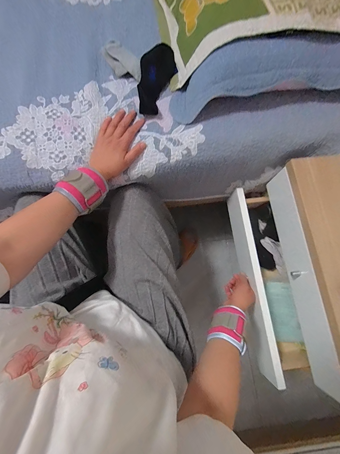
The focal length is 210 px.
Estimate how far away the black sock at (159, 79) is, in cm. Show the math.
Opposite edges: (161, 42), (152, 116)
Real span ≈ 17.3 cm
Span in the image = sqrt((161 - 152)^2 + (116 - 42)^2) = 75 px
Distance from the camera = focal length * real span / span in the image = 210 * 17.3 / 75 = 48.4 cm
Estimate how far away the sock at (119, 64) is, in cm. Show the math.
Opposite edges: (103, 46), (140, 79)
Real span ≈ 11.8 cm
Span in the image = sqrt((140 - 103)^2 + (79 - 46)^2) = 50 px
Distance from the camera = focal length * real span / span in the image = 210 * 11.8 / 50 = 49.6 cm
